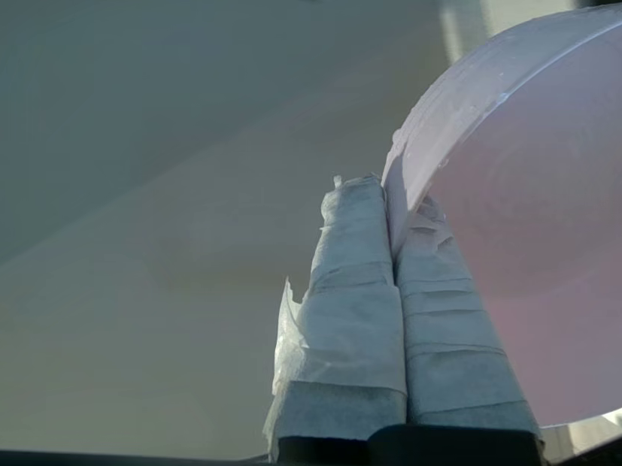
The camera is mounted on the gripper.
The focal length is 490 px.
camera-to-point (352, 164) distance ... 21.3 inches
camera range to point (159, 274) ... 19.5 inches
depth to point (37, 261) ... 18.8 inches
